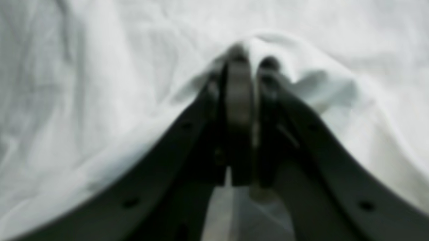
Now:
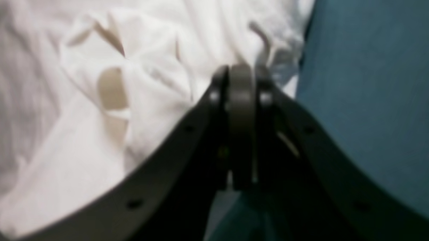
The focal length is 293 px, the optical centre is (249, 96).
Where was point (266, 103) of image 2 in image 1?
on the gripper
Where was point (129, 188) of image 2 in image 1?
on the gripper
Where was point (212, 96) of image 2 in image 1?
on the gripper
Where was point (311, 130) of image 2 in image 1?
on the gripper
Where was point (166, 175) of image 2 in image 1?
on the gripper
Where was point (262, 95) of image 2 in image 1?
on the gripper
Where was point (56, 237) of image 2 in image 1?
on the gripper
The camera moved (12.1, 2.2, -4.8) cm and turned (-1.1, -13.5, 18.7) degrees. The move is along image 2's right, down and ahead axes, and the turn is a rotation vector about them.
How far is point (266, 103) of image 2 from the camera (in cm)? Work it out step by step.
Match in image 1: it moves with the camera, so can't triangulate
Depth by eye ~ 9.6 cm
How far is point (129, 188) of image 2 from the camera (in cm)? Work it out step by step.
Match in image 1: it moves with the camera, so can't triangulate
Depth by eye ~ 6.1 cm
